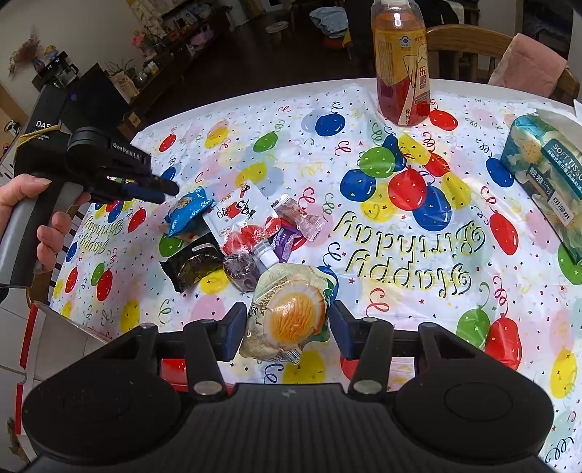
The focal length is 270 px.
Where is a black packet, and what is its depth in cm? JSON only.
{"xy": [192, 263], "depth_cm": 27.9}
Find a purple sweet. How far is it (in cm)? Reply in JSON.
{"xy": [244, 271], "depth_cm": 25.3}
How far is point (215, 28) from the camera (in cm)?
289.1
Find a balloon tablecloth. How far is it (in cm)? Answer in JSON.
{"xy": [418, 291], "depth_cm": 22.0}
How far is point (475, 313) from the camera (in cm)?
19.0
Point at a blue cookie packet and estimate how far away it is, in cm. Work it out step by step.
Location: (187, 215)
Edge pixels: (168, 226), (205, 193)
Size in pixels = sqrt((205 - 168)^2 + (226 - 193)^2) = 50 px
Actual size ≈ 5.9 cm
Depth = focal length * actual size / size in pixels = 270 * 5.9 / 50 = 31.9 cm
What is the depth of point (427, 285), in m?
0.219
